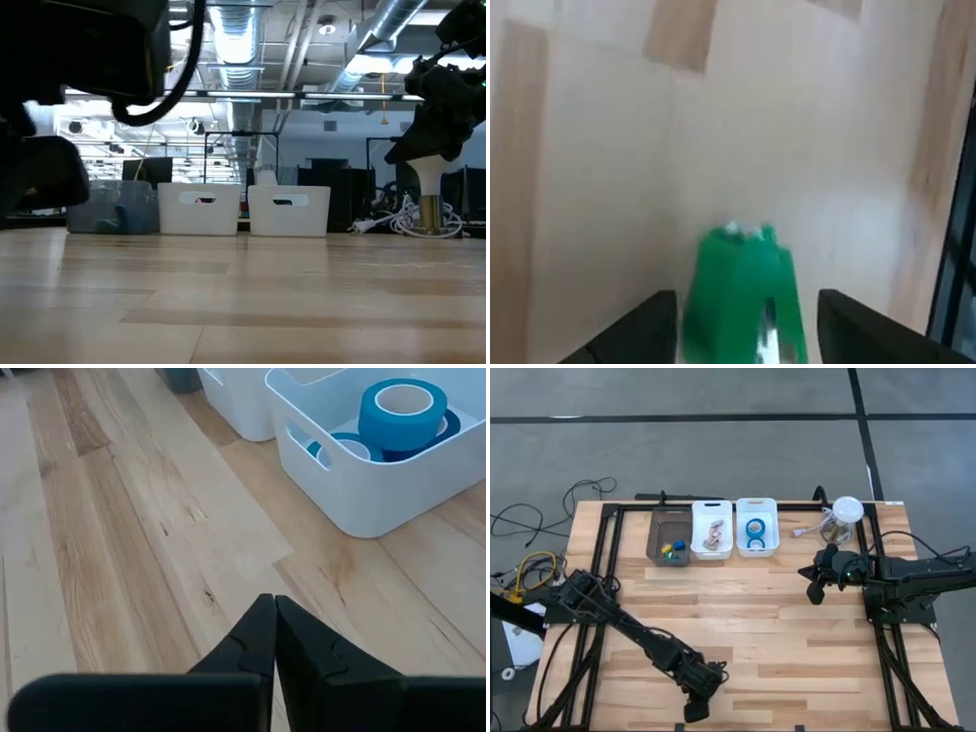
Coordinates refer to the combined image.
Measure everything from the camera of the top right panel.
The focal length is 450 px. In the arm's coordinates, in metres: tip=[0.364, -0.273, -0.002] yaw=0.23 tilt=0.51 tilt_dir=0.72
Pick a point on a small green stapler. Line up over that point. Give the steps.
Small green stapler: pixel (739, 308)
Going straight down, the gripper lands at: (749, 307)
Gap right in the image ≈ -0.005 m
Gap up in the image ≈ 0.001 m
Image right, in the arm's axes = (cos(yaw), sin(yaw)) = (cos(0.23), sin(0.23)) = (0.974, 0.228)
Image up, in the arm's axes = (-sin(yaw), cos(yaw)) = (-0.228, 0.974)
Move = gap right · image right + gap up · image up = -0.005 · (0.974, 0.228) + 0.001 · (-0.228, 0.974) = (-0.005, 0.000) m
New position = tip + move = (0.364, -0.273) + (-0.005, 0.000) = (0.359, -0.273) m
Length of the move = √((-0.005)² + 0.000²) = 0.005 m
Lined up already (within 0.02 m)? 0.005 < 0.02, so yes
